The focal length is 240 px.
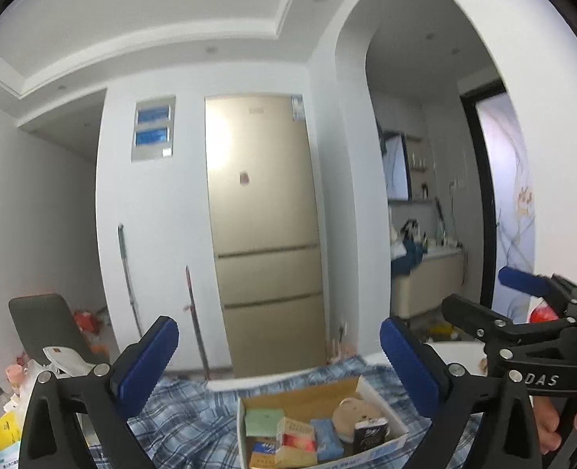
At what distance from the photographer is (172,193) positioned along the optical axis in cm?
150.4

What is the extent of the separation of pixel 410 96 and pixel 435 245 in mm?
1485

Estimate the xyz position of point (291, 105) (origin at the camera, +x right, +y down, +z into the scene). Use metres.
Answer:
(0.018, -0.690, 1.165)

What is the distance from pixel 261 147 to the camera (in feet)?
3.719

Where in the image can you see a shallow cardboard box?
(319, 468)

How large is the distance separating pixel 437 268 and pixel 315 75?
1.689 metres

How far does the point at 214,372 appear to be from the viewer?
1.526 m

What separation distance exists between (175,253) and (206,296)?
14.28 inches

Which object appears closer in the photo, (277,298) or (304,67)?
(277,298)

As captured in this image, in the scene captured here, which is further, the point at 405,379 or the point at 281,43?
the point at 281,43

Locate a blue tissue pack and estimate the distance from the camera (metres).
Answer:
[325,434], 0.269 metres

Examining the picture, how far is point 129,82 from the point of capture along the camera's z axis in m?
1.369

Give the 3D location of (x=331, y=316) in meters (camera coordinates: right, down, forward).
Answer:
(0.332, 0.619, 1.752)

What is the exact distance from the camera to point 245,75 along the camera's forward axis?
5.287 ft

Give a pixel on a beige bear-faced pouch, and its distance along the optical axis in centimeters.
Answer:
(353, 413), 30.0 centimeters

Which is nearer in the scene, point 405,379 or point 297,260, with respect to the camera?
point 405,379

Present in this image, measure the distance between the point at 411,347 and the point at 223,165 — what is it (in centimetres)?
113.9

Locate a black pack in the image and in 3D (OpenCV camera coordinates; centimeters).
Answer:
(370, 434), at (11.7, 27.3, 23.4)

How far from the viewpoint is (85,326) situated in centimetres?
187.3

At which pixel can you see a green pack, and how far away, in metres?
(263, 420), 0.316 metres

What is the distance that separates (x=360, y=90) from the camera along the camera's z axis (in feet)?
4.424

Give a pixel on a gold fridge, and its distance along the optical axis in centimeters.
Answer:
(264, 233), 114.4 centimeters

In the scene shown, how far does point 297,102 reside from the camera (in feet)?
3.853
